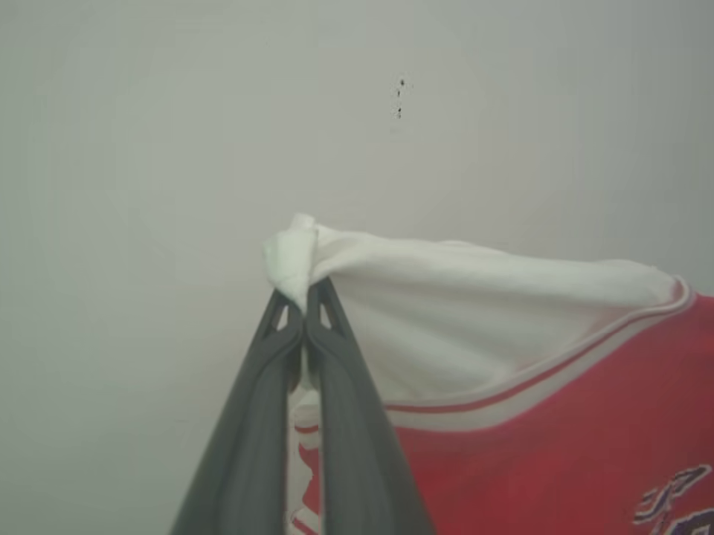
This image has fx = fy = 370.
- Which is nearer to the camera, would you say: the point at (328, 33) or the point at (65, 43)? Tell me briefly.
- The point at (65, 43) is the nearer one.
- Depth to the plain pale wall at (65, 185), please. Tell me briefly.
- About 34.1 cm from the camera.
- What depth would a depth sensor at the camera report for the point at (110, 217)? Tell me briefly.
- About 36.2 cm.
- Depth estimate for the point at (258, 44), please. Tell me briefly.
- It's 37.8 cm away.
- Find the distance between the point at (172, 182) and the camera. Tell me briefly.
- Its depth is about 37.4 cm.
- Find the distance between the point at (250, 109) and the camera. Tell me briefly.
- Somewhere near 38.4 cm.
